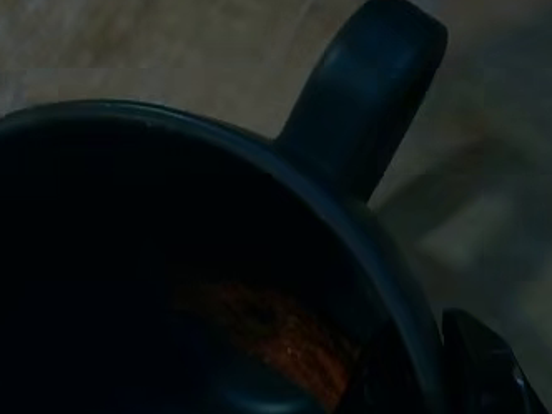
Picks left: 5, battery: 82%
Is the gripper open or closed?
It looks closed on the mug's rim, though it's too dark to be certain.
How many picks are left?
There are 5 picks left.
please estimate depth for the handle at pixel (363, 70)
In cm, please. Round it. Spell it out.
Ten centimetres.
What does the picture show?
A dim close-up from above of a dark mug with a handle and a reddish-brown patch inside, on a mottled brownish surface, with part of a black gripper at the lower right.
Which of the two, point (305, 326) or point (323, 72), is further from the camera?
Point (305, 326).
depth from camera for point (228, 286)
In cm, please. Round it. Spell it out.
Fifteen centimetres.
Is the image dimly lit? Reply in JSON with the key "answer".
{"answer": "yes"}
